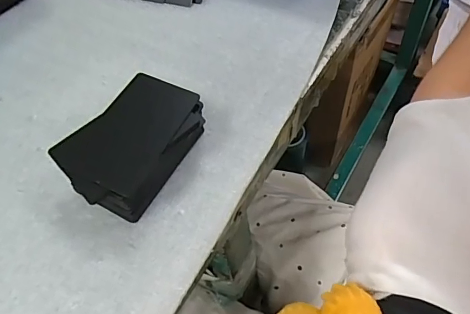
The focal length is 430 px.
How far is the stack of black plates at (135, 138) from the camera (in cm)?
29.6
